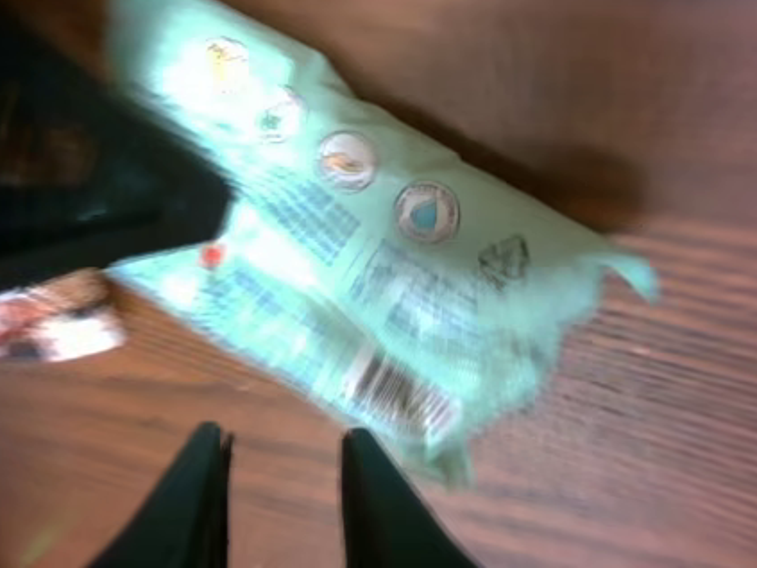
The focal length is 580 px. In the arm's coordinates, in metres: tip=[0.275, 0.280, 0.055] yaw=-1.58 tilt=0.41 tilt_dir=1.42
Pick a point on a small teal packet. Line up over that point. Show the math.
Small teal packet: pixel (391, 280)
Where the gripper would land: (374, 337)
Offset right in the picture ~ 0.003 m
Offset up in the picture ~ 0.014 m
Picture right, in the arm's axes = (cos(yaw), sin(yaw)) = (cos(-1.58), sin(-1.58)) = (-0.009, -1.000)
Picture up, in the arm's axes = (-sin(yaw), cos(yaw)) = (1.000, -0.009)
Move = offset right * picture right + offset up * picture up = 0.003 * (-0.009, -1.000) + 0.014 * (1.000, -0.009) = (0.014, -0.003) m
New position = tip + move = (0.275, 0.280) + (0.014, -0.003) = (0.289, 0.277) m
Distance to move = sqrt(0.014**2 + (-0.003)**2) = 0.014 m
Already lined up (within 0.02 m)? 0.014 < 0.02, so yes
